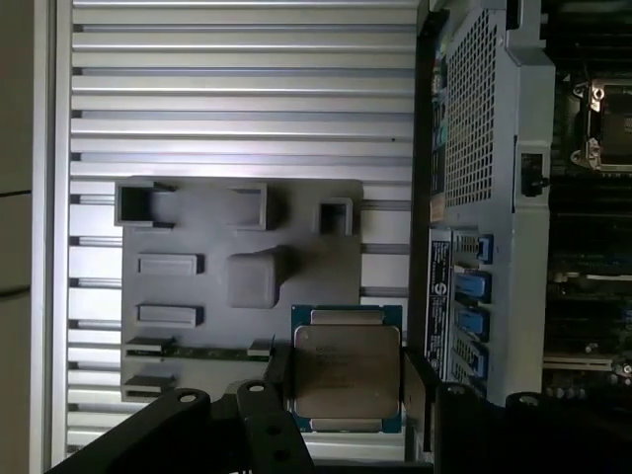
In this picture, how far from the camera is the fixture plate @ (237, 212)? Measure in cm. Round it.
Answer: I'd say 35 cm.
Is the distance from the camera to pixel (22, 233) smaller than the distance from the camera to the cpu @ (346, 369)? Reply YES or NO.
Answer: NO
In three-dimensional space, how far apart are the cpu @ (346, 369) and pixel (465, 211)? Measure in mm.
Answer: Around 139 mm, point to point.
